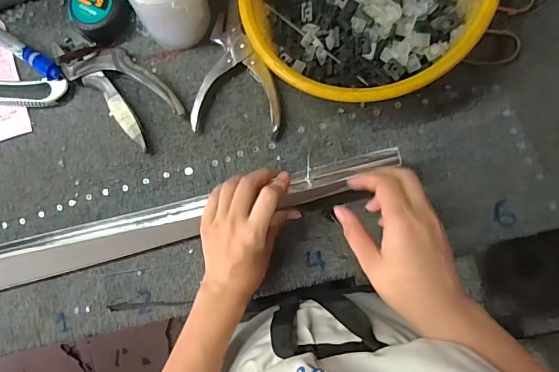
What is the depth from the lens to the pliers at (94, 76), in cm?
49.5
